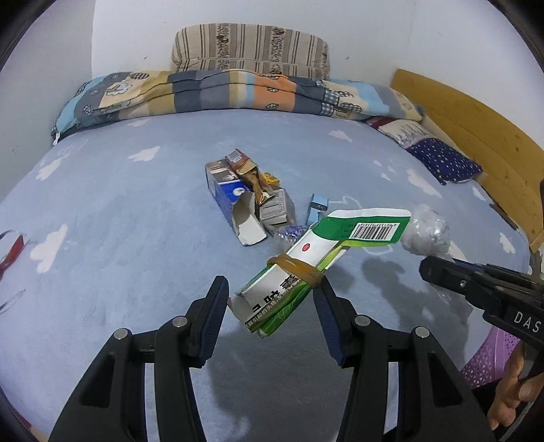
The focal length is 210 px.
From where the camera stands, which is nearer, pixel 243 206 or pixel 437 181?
pixel 243 206

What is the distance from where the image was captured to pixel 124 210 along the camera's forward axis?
0.257 metres

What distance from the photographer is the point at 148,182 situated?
310 mm

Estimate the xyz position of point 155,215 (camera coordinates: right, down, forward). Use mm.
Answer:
(-160, -16, 258)

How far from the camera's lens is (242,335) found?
17.0cm

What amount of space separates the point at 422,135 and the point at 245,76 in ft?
2.533

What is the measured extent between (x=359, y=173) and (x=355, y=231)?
37.6 centimetres

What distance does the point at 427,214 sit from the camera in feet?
0.377

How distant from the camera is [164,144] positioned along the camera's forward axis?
1.410ft

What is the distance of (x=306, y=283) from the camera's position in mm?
103

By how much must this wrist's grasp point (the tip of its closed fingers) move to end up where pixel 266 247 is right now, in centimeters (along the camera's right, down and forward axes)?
(-0.6, -1.0, 11.6)

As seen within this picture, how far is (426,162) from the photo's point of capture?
1.966 ft

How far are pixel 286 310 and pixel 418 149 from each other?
865 mm

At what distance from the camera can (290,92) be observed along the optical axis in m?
0.695

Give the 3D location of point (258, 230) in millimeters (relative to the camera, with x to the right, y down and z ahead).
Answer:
(-15, 4, 260)

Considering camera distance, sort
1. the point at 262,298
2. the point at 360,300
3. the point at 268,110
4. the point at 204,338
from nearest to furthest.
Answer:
the point at 204,338 < the point at 262,298 < the point at 360,300 < the point at 268,110

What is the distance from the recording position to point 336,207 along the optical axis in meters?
0.321

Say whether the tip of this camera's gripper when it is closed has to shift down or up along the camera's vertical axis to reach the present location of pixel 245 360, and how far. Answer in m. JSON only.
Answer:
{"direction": "down", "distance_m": 0.080}

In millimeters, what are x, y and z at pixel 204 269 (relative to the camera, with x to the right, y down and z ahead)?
(-72, 45, 212)

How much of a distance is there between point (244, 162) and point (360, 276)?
193 millimetres

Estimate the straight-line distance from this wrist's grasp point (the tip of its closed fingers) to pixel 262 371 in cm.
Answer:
9.1

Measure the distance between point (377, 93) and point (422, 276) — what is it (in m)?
0.986

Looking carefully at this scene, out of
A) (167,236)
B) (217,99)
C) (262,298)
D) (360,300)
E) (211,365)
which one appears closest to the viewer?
(262,298)

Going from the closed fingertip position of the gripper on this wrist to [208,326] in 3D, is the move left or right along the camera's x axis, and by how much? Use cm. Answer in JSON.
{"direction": "left", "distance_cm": 2.6}

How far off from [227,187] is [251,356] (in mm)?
185

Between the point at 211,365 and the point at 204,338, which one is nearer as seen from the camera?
the point at 204,338
